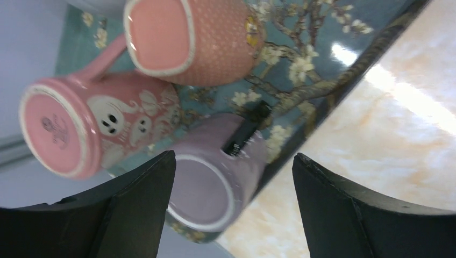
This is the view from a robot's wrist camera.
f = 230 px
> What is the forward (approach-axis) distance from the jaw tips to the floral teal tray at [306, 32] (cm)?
approx. 11.3 cm
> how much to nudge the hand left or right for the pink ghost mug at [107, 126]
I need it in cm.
left by 9.6 cm
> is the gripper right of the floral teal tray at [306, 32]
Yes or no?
no
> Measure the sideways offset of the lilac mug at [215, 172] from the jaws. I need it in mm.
left by 12 mm
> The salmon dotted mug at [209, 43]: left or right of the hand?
left
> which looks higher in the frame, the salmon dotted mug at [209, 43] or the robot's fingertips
the salmon dotted mug at [209, 43]
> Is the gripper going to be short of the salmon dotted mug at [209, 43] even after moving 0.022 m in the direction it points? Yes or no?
yes
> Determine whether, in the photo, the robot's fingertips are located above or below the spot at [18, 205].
above
